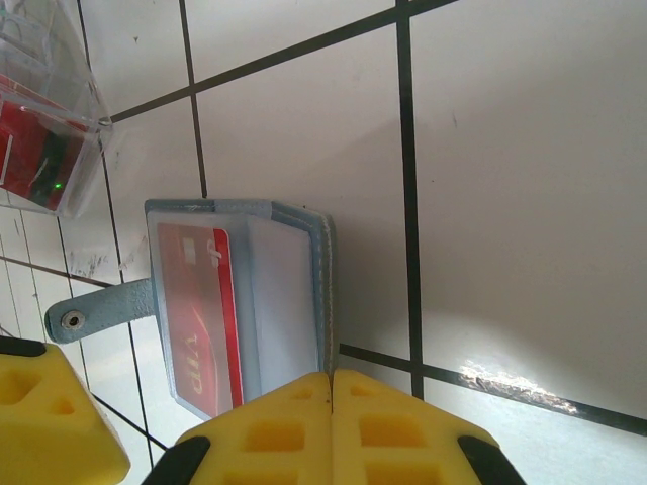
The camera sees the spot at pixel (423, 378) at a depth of 11.9 cm.
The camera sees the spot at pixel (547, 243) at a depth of 9.1 cm.
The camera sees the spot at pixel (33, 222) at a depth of 34.6 cm.
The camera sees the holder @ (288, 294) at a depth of 13.0 cm.
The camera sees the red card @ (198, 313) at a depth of 16.3 cm.
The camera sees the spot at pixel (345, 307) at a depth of 13.4 cm.
